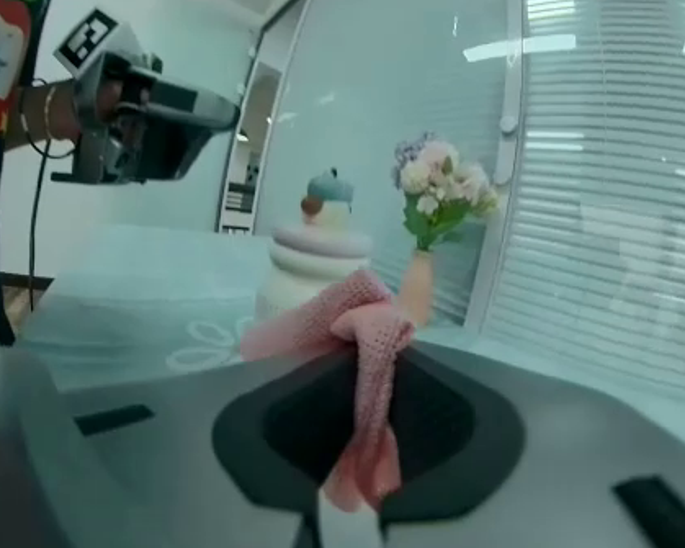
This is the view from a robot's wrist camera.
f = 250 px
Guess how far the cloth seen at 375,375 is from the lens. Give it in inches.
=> 3.9
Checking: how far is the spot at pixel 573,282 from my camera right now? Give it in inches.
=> 11.8
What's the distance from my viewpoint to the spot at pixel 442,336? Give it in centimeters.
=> 40.8
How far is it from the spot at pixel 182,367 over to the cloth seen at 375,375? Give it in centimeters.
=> 22.2
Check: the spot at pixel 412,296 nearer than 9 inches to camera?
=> Nope.
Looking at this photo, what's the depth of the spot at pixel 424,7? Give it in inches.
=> 16.2
